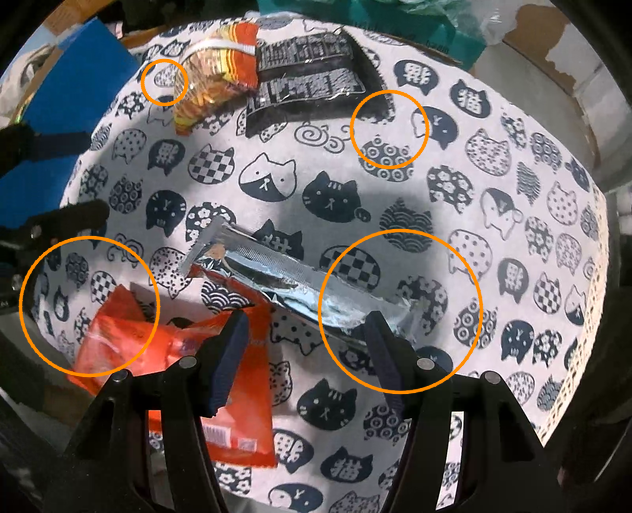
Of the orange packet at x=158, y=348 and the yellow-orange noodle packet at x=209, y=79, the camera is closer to the orange packet.
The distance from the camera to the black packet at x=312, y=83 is fourteen centimetres.
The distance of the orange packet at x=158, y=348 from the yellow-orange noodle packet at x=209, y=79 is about seventeen centimetres.
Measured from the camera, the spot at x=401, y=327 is thirteen centimetres away.
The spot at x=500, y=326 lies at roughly fourteen centimetres from the camera.
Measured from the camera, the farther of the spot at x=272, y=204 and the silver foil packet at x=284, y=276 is the spot at x=272, y=204.
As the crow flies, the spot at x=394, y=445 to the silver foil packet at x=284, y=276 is fifteen centimetres.
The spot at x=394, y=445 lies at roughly thirteen centimetres from the camera.
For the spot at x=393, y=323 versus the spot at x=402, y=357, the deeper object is the spot at x=393, y=323.
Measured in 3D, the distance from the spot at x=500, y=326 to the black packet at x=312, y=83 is twenty-three centimetres.
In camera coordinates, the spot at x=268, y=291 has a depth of thirteen centimetres.
